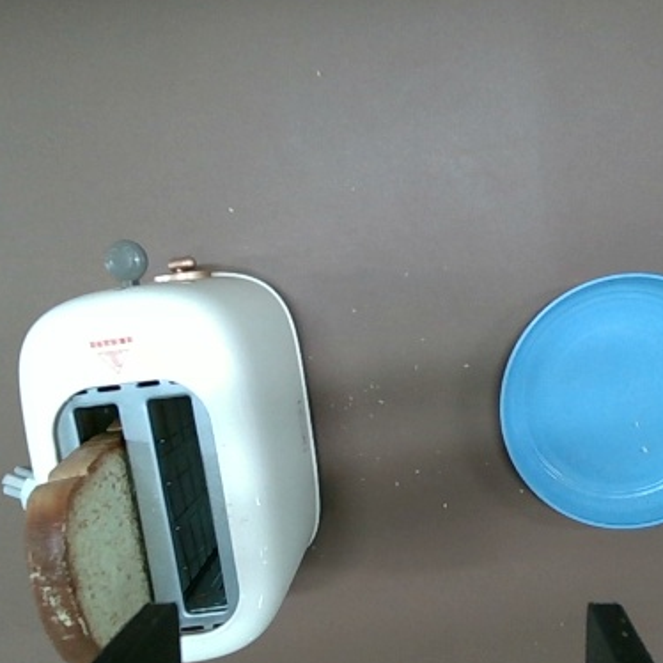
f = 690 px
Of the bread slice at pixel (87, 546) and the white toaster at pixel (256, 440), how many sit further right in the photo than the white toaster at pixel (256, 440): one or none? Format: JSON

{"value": "none"}

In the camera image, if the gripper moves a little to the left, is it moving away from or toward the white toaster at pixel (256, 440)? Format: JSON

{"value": "toward"}

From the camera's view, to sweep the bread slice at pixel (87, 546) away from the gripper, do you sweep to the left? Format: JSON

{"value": "yes"}

